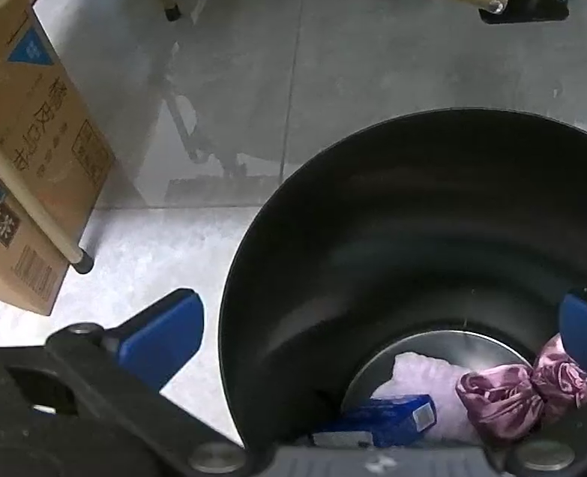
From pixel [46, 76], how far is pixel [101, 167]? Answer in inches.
5.9 in

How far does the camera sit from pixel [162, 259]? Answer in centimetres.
58.6 cm

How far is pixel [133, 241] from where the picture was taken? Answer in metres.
0.605 m

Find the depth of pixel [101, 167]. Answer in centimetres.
64.3 cm

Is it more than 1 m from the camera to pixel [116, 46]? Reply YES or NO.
NO

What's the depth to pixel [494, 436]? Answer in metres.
0.349 m

